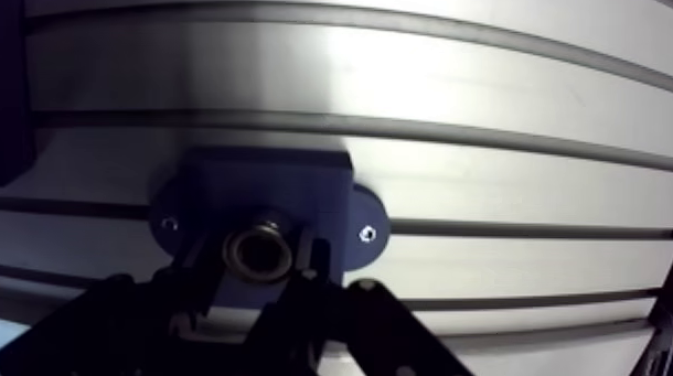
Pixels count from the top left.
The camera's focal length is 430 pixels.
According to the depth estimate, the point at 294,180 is 7.0 in from the camera.
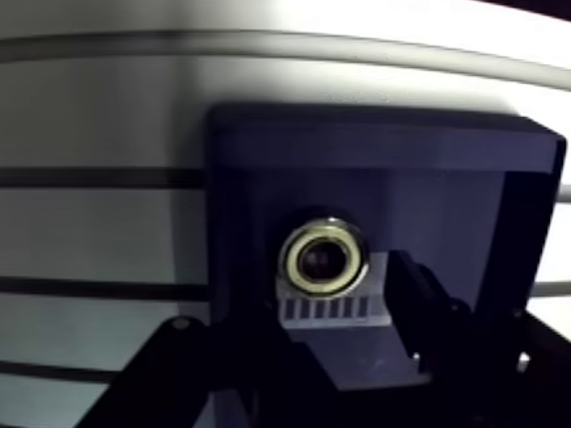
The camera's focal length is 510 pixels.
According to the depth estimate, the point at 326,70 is 6.7 in from the camera.
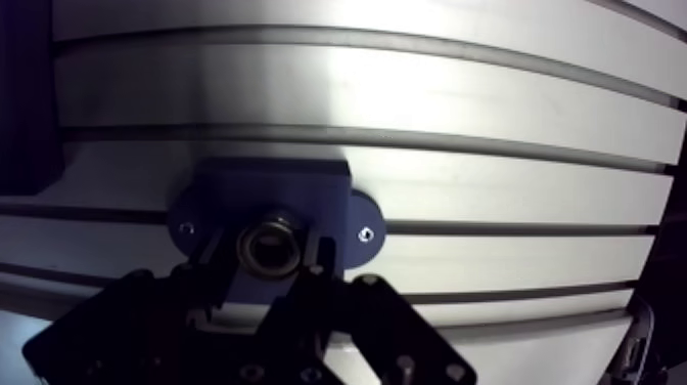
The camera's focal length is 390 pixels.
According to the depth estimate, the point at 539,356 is 10.1 in from the camera.
